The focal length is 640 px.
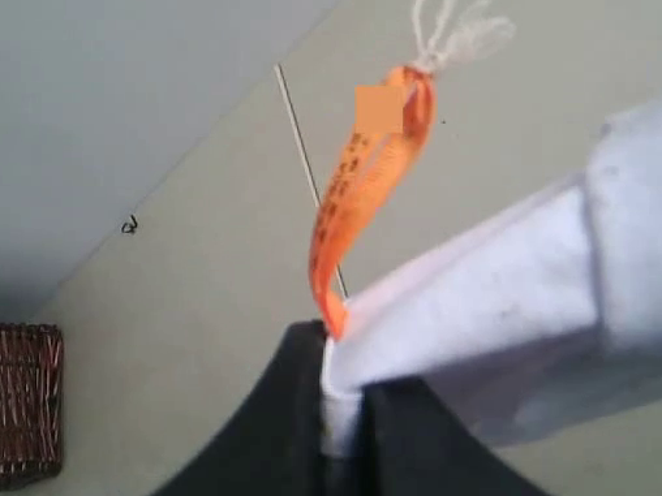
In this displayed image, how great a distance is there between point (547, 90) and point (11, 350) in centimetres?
86.6

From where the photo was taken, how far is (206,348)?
0.759 meters

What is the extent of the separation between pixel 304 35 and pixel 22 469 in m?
0.728

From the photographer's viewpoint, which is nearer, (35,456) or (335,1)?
(335,1)

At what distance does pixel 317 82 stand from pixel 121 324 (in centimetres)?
46.4

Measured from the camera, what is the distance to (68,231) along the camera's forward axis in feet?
3.069

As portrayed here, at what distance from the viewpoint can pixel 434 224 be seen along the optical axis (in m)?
0.539

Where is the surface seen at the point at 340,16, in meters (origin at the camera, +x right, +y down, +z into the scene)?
(0.010, -0.242, 0.653)

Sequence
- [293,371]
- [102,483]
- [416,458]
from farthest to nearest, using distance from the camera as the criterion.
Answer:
1. [102,483]
2. [293,371]
3. [416,458]

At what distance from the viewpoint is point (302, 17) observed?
67.0 centimetres

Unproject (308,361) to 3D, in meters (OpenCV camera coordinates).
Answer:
(-0.004, 0.017, 0.100)

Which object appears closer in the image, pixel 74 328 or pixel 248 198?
pixel 248 198

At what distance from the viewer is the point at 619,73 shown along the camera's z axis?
17.39 inches

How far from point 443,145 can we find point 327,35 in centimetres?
21.0

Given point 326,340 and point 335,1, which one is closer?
point 326,340

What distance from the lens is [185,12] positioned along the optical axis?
2.052 ft

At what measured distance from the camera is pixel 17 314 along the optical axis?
113.8cm

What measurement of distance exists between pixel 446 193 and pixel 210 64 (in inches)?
12.78

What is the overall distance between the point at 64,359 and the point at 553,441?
81.1 cm

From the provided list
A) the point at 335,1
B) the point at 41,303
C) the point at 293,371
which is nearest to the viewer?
the point at 293,371

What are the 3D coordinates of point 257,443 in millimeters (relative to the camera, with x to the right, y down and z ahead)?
(-9, 23, 79)

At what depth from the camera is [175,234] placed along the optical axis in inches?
33.04

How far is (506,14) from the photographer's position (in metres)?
0.512
